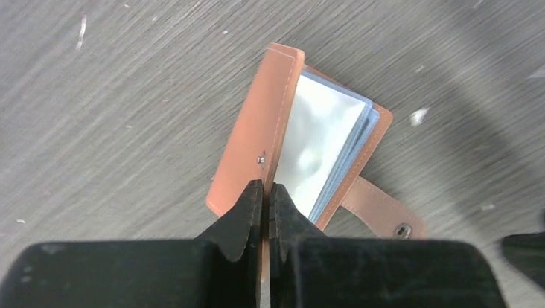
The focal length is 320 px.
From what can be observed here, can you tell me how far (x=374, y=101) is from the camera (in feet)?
0.62

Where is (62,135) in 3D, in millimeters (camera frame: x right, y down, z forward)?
(-162, -15, 245)

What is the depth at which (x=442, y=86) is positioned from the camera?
18.1 centimetres

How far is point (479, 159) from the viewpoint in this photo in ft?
0.59

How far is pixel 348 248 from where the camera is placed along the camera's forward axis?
34 mm

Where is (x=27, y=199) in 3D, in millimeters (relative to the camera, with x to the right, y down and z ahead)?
(-198, 36, 256)

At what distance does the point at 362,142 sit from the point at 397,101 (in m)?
0.04

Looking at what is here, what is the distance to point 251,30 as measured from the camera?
20.6 centimetres

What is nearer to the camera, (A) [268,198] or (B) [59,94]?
(A) [268,198]

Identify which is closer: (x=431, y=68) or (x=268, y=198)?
(x=268, y=198)

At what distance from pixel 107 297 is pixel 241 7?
207mm

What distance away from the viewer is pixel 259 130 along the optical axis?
15.1cm

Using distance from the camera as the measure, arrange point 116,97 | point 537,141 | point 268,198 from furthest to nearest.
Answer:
point 116,97 → point 537,141 → point 268,198

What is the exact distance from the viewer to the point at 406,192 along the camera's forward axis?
0.19m

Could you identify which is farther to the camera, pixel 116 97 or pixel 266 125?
pixel 116 97

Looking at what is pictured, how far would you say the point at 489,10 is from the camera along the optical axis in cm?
17.4

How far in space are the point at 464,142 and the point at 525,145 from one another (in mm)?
30

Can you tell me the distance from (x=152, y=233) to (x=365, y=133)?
163mm

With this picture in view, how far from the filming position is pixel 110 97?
0.764ft

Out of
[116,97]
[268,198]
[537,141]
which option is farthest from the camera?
[116,97]

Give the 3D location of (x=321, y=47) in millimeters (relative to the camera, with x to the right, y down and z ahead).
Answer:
(30, -65, 196)

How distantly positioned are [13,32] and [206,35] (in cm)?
16.7

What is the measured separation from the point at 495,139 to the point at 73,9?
0.972ft
